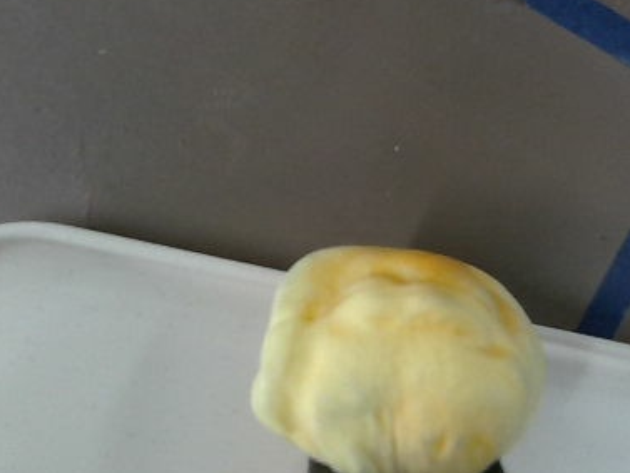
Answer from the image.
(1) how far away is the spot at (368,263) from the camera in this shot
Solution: 15.3 centimetres
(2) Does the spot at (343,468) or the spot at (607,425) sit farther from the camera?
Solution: the spot at (607,425)
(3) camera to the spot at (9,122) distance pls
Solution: 17.9 centimetres
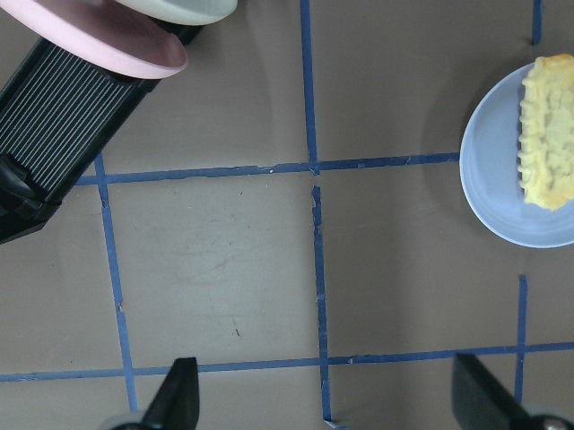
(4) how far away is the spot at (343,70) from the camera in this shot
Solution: 44.5 centimetres
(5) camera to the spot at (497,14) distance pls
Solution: 43.5 centimetres
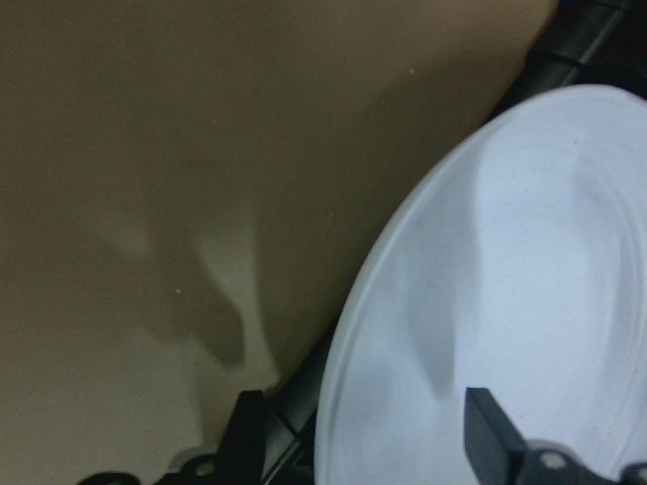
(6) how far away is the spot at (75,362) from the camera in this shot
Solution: 14.7 centimetres
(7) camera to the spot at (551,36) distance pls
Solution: 17.0 centimetres
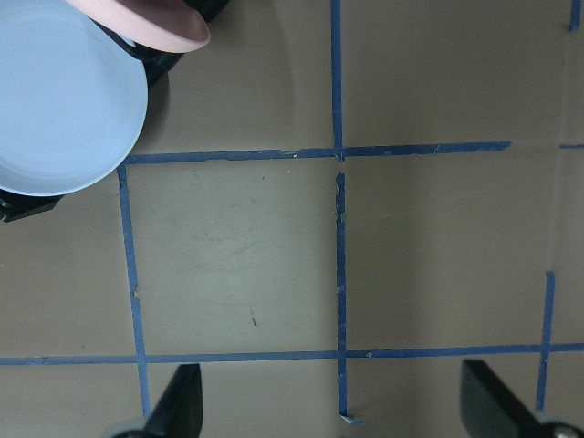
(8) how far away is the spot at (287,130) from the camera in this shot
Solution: 45.3 centimetres
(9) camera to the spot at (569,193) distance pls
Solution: 46.1 centimetres
